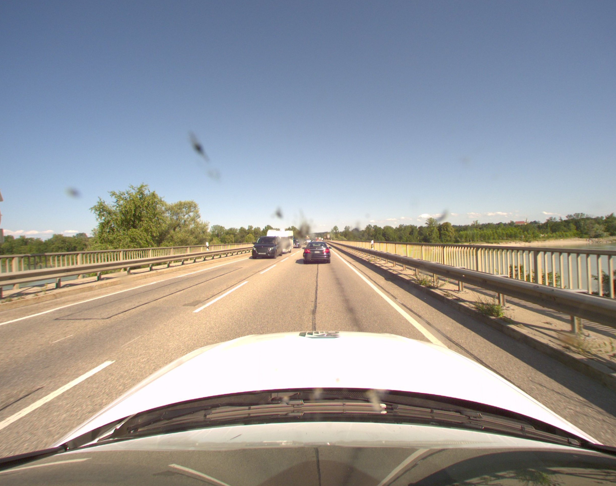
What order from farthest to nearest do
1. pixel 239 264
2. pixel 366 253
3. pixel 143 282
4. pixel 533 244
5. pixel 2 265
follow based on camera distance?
pixel 366 253 → pixel 239 264 → pixel 143 282 → pixel 2 265 → pixel 533 244

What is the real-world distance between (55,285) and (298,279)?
7839mm

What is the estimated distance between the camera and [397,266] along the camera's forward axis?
1064cm

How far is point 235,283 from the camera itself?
8.65 meters

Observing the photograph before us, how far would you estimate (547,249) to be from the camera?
480 centimetres

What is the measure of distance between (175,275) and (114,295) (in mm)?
3822

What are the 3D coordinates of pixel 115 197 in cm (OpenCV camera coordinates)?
(-1261, -297, 1652)

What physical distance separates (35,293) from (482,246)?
40.6 ft

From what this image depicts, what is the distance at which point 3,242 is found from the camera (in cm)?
608

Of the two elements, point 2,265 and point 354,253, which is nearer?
point 2,265

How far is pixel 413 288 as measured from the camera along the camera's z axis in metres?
6.93

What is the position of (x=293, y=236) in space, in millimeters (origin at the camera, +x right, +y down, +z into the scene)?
(-1861, -790, 32100)

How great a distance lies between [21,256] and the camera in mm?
7657

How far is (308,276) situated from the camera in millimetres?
9823

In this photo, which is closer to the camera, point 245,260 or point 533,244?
point 533,244

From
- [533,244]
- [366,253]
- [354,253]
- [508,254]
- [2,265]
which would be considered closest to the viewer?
[533,244]

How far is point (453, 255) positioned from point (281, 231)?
2055cm

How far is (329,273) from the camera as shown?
10281mm

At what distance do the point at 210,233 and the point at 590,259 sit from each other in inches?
996

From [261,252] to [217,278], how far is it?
9859 millimetres

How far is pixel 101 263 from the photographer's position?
858 cm

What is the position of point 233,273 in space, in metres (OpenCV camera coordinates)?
(-3.37, 1.36, 11.35)

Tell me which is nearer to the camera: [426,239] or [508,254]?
[508,254]
